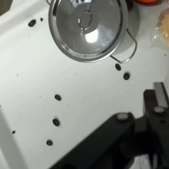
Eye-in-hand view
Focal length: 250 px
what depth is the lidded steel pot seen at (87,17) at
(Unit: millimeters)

282 mm.

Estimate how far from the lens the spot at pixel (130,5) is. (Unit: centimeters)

31.5 cm.

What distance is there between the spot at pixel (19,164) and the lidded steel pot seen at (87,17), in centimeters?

29.1 cm.

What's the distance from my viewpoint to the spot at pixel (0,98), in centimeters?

45.4 cm.

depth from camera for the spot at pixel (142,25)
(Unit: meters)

0.320 m.

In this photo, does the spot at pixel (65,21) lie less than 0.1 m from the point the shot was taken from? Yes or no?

No.

